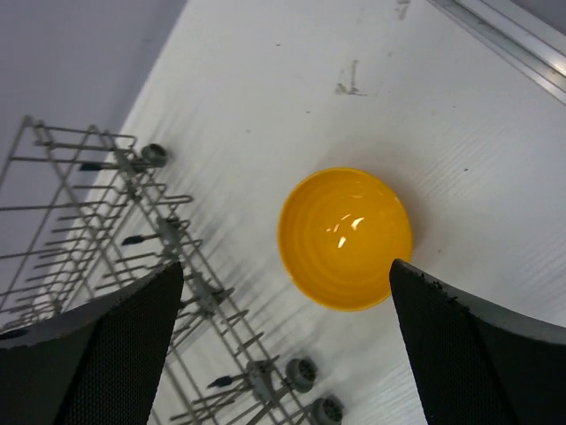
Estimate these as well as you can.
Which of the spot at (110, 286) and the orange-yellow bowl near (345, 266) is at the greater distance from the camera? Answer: spot at (110, 286)
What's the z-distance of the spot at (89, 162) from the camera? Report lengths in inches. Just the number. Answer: 15.5
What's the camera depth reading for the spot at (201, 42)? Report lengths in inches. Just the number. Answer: 17.1
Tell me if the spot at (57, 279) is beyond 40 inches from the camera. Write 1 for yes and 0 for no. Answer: 0
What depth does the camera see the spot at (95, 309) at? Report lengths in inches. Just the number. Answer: 3.7
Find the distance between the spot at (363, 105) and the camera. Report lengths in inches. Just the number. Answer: 13.0
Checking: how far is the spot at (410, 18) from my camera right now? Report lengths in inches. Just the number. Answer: 11.9
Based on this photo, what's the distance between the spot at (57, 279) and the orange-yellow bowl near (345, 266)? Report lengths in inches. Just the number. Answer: 23.6
